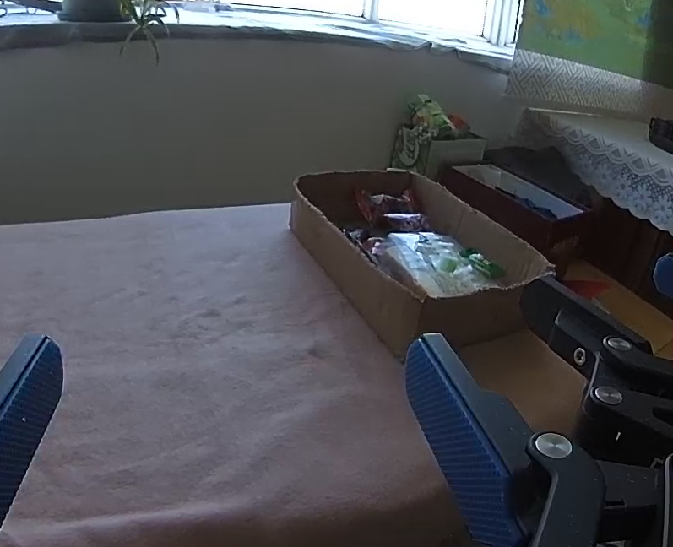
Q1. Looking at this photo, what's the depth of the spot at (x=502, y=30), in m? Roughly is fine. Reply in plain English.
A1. The spot at (x=502, y=30) sits 2.17 m from the camera.

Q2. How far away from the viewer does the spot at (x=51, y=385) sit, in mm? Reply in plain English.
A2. The spot at (x=51, y=385) is at a depth of 110 mm.

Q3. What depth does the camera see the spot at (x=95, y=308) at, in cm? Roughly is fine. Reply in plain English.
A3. The spot at (x=95, y=308) lies at roughly 41 cm from the camera.

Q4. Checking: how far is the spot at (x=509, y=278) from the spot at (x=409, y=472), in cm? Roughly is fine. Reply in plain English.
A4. The distance separating the spot at (x=509, y=278) and the spot at (x=409, y=472) is roughly 25 cm.

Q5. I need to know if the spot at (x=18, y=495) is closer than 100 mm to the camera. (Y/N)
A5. N

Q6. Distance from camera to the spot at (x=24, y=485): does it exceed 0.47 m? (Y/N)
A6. N

